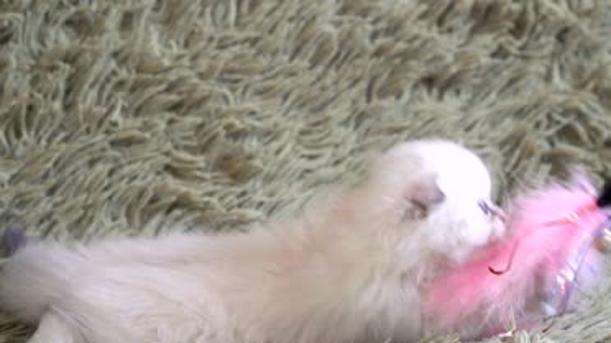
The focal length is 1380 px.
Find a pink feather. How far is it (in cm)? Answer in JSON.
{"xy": [526, 265], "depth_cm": 72.0}
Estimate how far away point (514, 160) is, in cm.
89.2
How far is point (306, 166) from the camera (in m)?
0.89
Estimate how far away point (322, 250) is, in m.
0.74
